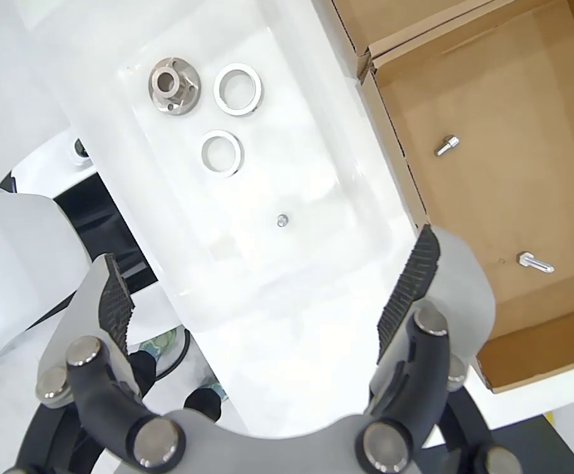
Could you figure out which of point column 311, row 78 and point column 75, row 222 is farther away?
point column 75, row 222

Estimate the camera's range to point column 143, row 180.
about 34.5 centimeters

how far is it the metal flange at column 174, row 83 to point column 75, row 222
about 63.3 centimeters

